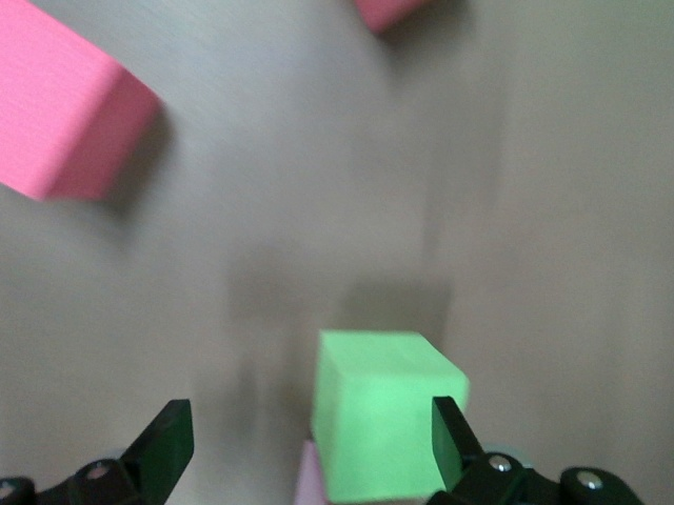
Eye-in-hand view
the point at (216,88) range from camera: 203 millimeters
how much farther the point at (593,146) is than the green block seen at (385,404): 74 millimeters
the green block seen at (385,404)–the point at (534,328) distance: 135 millimeters
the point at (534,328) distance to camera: 253 millimeters
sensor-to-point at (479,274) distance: 242 millimeters
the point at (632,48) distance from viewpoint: 236 millimeters
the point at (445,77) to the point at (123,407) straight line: 250 millimeters
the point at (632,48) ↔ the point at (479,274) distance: 159 millimeters
